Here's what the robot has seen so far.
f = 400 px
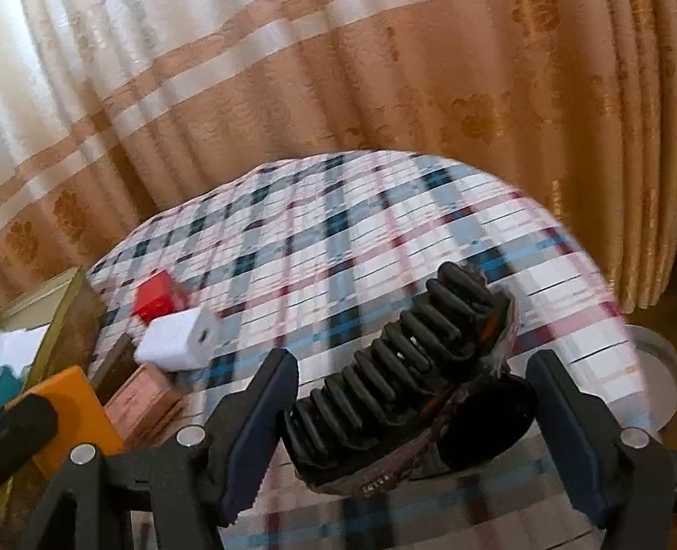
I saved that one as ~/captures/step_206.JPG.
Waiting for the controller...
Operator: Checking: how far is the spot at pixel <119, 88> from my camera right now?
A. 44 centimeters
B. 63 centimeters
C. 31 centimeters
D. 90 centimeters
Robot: A.
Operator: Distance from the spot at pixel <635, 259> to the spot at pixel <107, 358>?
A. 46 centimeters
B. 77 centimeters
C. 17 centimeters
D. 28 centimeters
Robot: B.
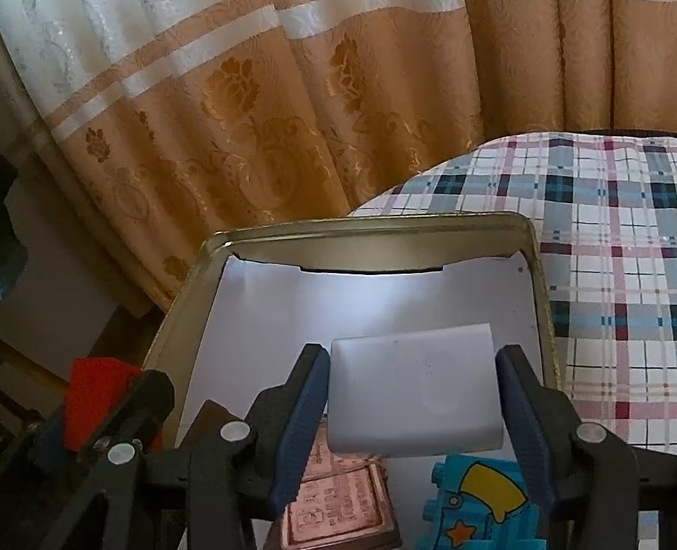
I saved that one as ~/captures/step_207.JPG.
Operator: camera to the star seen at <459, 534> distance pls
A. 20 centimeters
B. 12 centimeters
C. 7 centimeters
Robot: B.
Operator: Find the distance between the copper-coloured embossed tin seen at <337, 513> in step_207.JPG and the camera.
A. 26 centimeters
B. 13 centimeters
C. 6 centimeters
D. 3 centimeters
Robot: B.
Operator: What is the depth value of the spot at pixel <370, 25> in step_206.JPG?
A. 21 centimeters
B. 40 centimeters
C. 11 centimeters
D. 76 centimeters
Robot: B.
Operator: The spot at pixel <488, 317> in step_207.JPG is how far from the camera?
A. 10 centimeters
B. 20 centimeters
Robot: B.
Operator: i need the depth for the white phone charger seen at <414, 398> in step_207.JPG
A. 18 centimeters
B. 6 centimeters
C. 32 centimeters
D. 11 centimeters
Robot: D.
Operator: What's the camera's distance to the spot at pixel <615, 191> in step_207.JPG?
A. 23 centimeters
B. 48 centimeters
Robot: A.
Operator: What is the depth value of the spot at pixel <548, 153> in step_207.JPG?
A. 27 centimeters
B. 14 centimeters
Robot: A.
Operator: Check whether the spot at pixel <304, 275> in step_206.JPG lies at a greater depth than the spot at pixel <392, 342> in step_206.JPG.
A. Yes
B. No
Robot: A.
